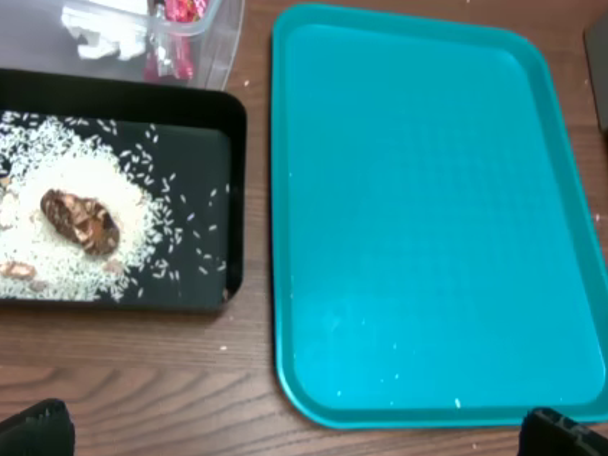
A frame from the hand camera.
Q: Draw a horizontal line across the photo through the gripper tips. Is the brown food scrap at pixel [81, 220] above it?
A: Yes.
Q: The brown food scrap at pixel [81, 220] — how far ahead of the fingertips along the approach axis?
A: The along-axis distance from the fingertips to the brown food scrap at pixel [81, 220] works out to 24.5 cm.
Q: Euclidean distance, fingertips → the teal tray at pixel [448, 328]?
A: The distance from the fingertips to the teal tray at pixel [448, 328] is 32.0 cm.
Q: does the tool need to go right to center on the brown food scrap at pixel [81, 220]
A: no
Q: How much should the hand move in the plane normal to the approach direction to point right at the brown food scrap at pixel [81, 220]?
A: Aligning the claw with the brown food scrap at pixel [81, 220] in the gripper's own frame takes 15.7 cm to the left and 5.1 cm down.
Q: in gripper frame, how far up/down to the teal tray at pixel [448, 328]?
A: The TCP, moving up or down in the gripper's own frame to center on the teal tray at pixel [448, 328], needs to go 15.0 cm down.
